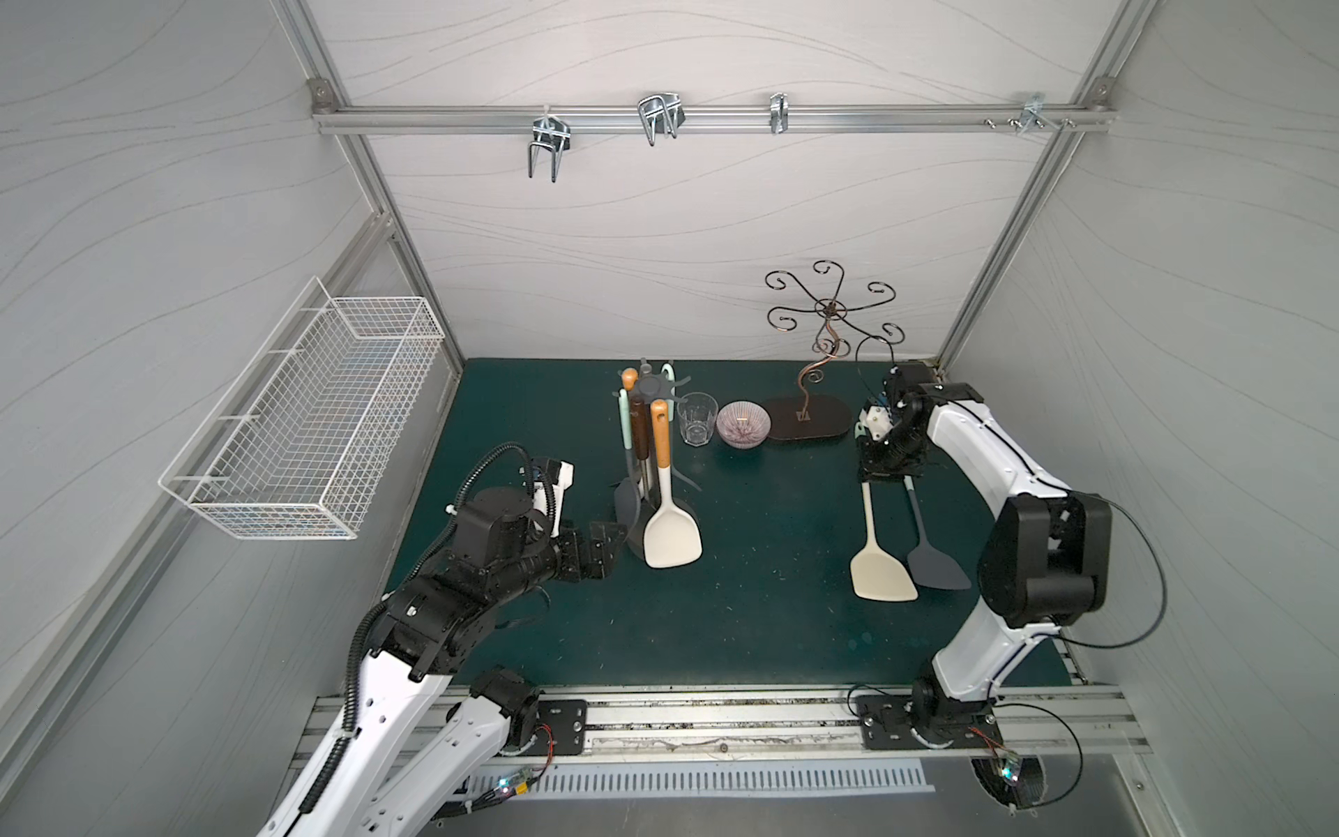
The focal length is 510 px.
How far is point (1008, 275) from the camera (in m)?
1.046
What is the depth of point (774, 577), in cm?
90.1
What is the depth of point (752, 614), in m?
0.860
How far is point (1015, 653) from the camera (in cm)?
56.0
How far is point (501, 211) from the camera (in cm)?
96.7
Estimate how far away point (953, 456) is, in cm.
62.1
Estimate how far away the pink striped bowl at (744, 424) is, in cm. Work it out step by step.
True size ~ 11.0 cm
Opposite edges: (725, 406), (762, 443)
Apparent size = sqrt((762 - 725)**2 + (443 - 406)**2) = 52 px
Depth = focal length * true size / apparent size = 510 * 11.0 / 52 = 107.9 cm
